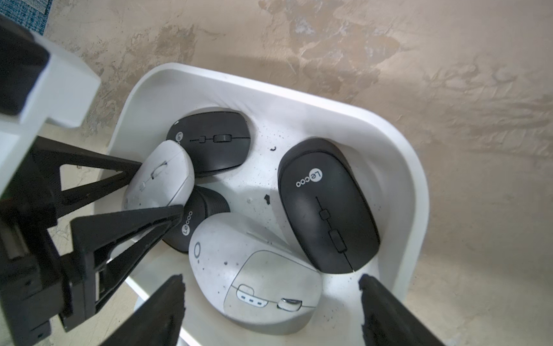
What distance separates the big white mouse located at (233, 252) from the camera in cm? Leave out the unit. 15.2
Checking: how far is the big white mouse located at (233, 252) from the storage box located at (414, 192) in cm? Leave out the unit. 11.6
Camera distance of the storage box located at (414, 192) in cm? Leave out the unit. 11.1
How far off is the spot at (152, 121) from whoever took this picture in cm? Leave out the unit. 22.0
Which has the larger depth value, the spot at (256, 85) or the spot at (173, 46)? spot at (173, 46)
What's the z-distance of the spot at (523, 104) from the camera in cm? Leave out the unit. 15.0
